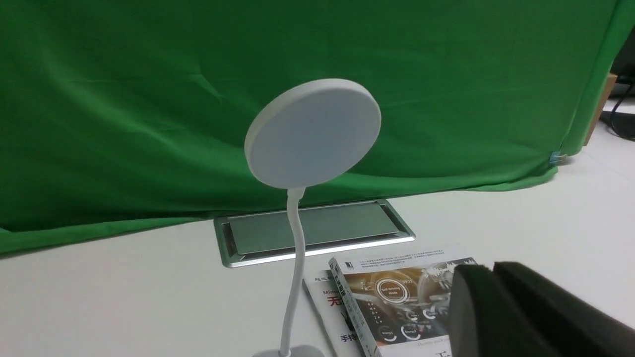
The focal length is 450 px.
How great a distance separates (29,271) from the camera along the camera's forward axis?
576 mm

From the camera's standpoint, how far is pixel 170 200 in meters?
0.670

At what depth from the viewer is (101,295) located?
0.552 m

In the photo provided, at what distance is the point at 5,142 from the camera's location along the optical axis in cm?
57.1

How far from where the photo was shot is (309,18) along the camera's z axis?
23.07 inches

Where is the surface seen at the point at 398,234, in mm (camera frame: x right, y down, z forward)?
(121, 78, 689)

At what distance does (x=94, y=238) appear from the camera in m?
0.636

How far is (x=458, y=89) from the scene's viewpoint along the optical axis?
718 mm

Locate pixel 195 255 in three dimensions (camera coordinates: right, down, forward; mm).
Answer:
(-173, 100, 624)

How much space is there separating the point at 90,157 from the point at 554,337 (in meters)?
0.634

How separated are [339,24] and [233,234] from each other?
0.333m

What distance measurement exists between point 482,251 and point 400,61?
30.7 centimetres

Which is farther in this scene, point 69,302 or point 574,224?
point 574,224

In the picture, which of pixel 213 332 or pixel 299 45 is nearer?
pixel 213 332

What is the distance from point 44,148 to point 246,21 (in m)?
0.310

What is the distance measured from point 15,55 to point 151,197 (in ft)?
0.797

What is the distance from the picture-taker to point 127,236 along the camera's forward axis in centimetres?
64.5

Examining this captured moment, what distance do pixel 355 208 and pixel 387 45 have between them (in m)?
0.260

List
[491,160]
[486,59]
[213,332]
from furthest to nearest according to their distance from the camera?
[491,160] > [486,59] > [213,332]

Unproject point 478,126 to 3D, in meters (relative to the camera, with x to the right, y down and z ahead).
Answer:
(0.274, -0.100, 0.773)

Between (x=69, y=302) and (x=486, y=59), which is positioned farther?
(x=486, y=59)

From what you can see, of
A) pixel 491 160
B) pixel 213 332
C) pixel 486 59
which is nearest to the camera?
pixel 213 332

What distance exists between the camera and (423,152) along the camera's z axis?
764 millimetres
